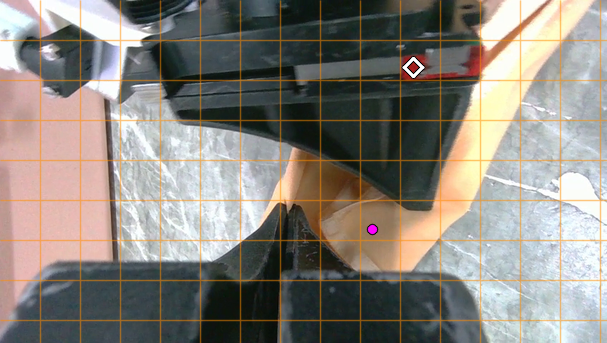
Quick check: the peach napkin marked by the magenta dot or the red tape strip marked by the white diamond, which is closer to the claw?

the peach napkin

